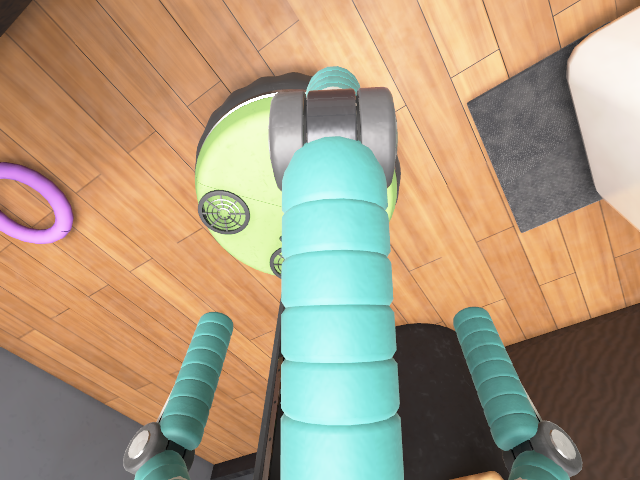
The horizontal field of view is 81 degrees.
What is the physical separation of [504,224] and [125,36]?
1.259 meters

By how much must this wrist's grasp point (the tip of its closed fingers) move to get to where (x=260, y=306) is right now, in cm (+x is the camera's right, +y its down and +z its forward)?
(-25.3, 26.7, 141.8)

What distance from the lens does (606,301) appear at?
1.479 m

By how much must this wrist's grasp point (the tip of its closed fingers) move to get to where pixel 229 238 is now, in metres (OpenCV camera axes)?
(-0.259, -0.012, 0.910)

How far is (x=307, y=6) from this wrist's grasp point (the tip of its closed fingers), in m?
0.967

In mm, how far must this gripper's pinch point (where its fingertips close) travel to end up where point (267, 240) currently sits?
921

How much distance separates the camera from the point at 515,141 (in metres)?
1.080

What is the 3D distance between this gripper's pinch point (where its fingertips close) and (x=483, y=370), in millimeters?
59

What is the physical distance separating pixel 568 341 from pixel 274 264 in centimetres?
126.8

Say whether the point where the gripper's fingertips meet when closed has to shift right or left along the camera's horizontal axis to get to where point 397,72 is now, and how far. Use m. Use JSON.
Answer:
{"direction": "right", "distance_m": 0.199}

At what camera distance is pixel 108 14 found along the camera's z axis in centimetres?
93.1

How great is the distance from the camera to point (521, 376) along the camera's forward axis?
1.530 meters

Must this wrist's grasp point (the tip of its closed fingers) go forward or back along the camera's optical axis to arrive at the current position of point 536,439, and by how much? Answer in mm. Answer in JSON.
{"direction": "back", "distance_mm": 28}

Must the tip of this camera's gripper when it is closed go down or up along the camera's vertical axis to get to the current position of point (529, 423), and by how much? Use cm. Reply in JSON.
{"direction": "down", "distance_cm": 4.4}

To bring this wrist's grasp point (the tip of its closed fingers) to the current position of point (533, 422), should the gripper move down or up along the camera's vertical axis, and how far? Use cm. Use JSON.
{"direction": "down", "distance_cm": 4.4}

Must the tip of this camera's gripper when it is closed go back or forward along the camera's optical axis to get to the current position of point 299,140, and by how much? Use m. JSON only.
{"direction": "back", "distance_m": 0.086}

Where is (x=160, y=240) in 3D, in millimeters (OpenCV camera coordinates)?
(-577, 2, 1356)

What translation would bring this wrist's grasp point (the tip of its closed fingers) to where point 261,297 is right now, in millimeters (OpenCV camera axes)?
(-244, 225, 1386)

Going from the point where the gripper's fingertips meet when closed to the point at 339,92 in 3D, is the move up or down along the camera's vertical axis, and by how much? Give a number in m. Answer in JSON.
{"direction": "up", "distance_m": 0.027}

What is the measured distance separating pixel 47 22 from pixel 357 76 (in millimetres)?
798
